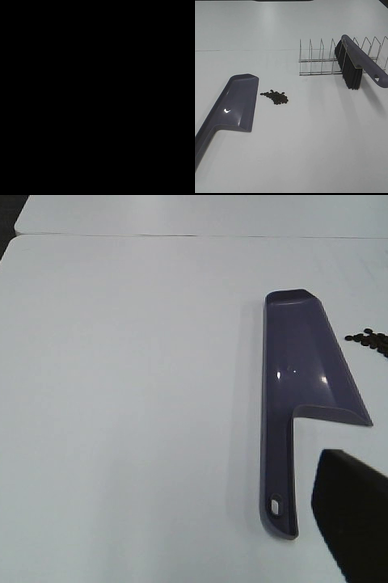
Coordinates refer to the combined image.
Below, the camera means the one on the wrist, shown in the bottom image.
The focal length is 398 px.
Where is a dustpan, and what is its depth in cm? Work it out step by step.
Location: (303, 373)
Endpoints: (262, 414), (369, 415)
Span in pixels = √((369 − 262)² + (415 − 414)²) = 107 px
Actual span ≈ 11.1 cm
Distance from the camera = focal length × actual span / span in pixels = 398 × 11.1 / 107 = 41.3 cm
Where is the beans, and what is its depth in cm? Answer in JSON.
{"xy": [384, 344], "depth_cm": 49.5}
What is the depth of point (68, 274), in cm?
59.5
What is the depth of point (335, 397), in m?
0.437
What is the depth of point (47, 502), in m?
0.372
